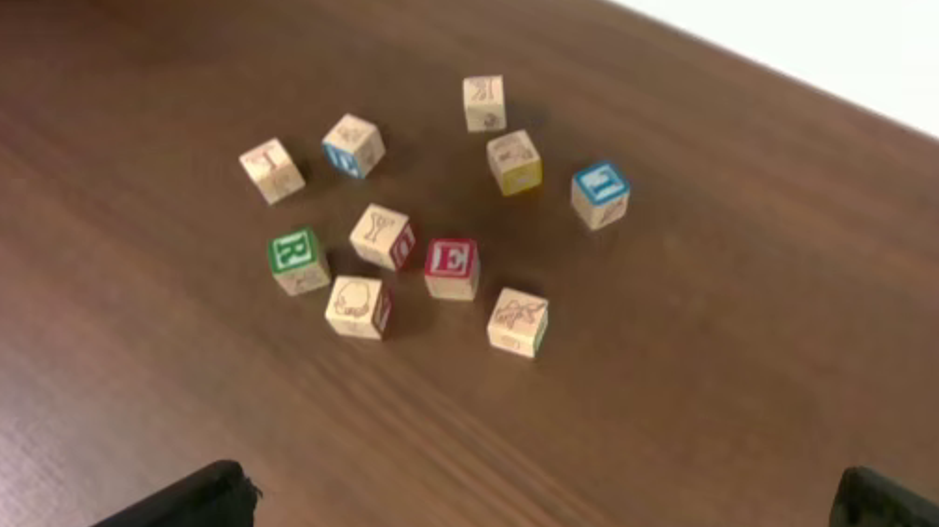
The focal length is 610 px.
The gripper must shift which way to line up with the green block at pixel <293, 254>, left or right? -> left
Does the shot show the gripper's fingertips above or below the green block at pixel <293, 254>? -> below
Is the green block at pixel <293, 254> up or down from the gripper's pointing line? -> down
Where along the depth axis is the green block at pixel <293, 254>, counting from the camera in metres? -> about 0.398 meters
